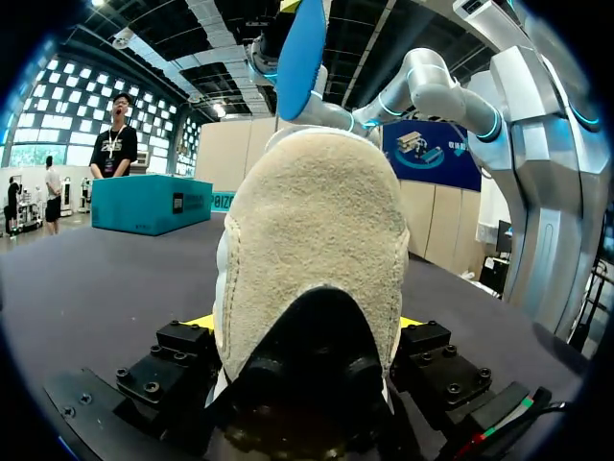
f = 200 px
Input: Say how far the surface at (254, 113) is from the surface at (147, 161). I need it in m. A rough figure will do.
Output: 5.5
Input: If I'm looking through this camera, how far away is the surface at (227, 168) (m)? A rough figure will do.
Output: 2.4
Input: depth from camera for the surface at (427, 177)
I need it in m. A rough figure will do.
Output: 1.6
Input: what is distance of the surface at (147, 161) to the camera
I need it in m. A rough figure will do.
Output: 2.3
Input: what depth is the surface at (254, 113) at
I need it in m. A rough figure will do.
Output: 6.5
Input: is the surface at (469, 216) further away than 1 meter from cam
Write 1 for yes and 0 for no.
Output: 1
